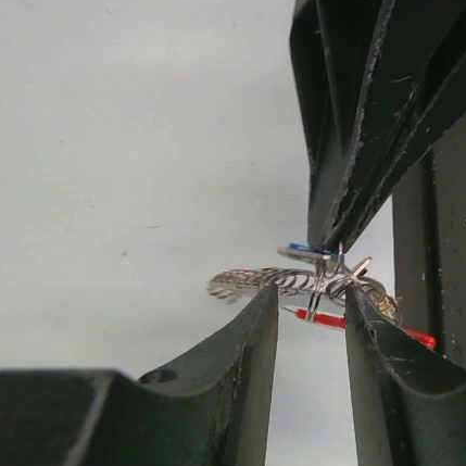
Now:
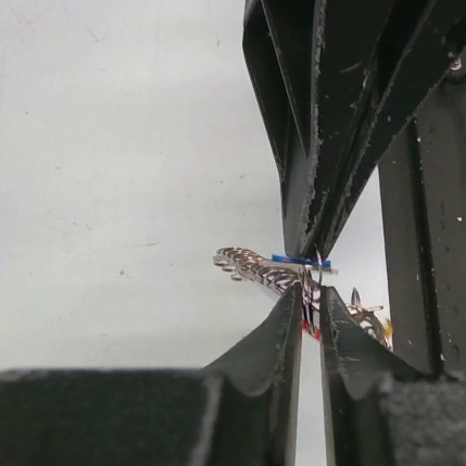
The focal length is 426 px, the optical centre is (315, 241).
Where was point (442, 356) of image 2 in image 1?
[445, 357]
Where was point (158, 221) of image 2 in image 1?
[164, 203]
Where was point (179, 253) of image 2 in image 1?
[185, 238]
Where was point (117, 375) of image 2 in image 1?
on the gripper
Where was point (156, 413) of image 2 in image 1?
on the gripper
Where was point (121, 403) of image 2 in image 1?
on the gripper
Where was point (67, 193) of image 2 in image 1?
[70, 169]
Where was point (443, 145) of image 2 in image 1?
[457, 146]
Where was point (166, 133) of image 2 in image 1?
[177, 113]
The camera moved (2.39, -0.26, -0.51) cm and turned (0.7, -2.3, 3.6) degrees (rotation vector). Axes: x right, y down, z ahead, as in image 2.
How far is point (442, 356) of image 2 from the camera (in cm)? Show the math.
Match in image 1: (445, 357)
Lens distortion: small
Without the rotation = (445, 357) rotated by (-0.7, 2.3, -3.6) degrees = (472, 355)
Disparity in x = 472 − 442 = 30 px
Pixels from centre = 472 − 315 = 157 px
Depth = (focal length × move right − pixels from centre × move ahead) / disparity = (426 × 2.39 − 157 × (-0.51)) / 30 = (1018.14 − (-80.07)) / 30 = 1098.21 / 30 = 36.6 cm
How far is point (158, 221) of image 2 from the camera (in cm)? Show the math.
Match in image 1: (164, 203)
Lens distortion: small
Without the rotation = (164, 203) rotated by (-0.7, 2.3, -3.6) degrees = (181, 218)
Disparity in x = 181 − 158 = 23 px
Pixels from centre = 181 − 315 = -134 px
Depth = (focal length × move right − pixels from centre × move ahead) / disparity = (426 × 2.39 − (-134) × (-0.51)) / 23 = (1018.14 − 68.34) / 23 = 949.8 / 23 = 41.3 cm
